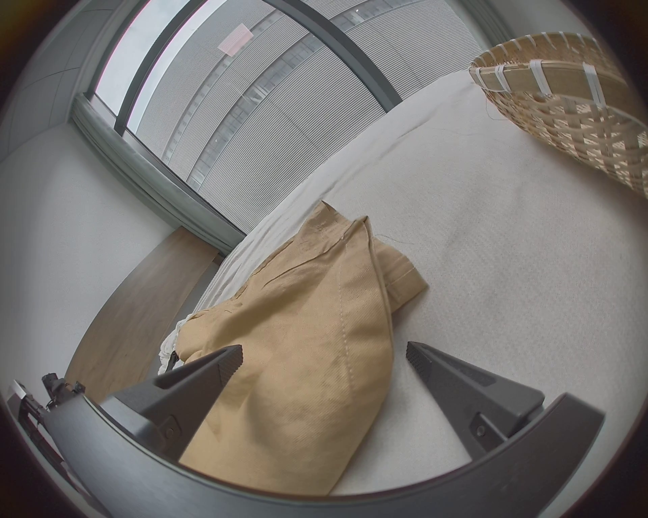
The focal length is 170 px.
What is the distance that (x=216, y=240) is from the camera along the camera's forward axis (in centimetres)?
121.8

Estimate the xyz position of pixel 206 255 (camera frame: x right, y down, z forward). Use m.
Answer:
(-0.907, -0.036, 1.191)

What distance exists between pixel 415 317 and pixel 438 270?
0.103 feet

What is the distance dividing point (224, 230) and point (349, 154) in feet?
3.546

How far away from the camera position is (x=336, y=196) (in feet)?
1.023

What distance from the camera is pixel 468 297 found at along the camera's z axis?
0.229 feet

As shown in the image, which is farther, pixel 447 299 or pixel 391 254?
pixel 391 254

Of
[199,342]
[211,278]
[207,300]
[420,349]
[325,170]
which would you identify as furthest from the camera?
[211,278]

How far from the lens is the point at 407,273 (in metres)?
0.099

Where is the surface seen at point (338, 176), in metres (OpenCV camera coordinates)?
(0.035, -0.199, 0.389)

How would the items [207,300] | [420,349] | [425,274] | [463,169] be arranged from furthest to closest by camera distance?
[207,300] > [463,169] > [425,274] > [420,349]

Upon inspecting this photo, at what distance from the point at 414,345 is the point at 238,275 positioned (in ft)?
1.767

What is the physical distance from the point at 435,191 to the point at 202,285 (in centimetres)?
132.4

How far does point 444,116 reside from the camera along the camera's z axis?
8.23 inches

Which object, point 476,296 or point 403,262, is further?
point 403,262

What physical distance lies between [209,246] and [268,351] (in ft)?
4.756

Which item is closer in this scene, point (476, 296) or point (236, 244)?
point (476, 296)

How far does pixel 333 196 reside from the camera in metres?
0.321

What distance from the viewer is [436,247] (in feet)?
0.334

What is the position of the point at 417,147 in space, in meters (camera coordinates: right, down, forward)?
(0.137, -0.165, 0.210)

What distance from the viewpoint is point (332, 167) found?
1.791 ft

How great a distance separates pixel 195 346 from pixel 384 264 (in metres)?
0.278

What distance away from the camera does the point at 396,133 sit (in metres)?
0.318
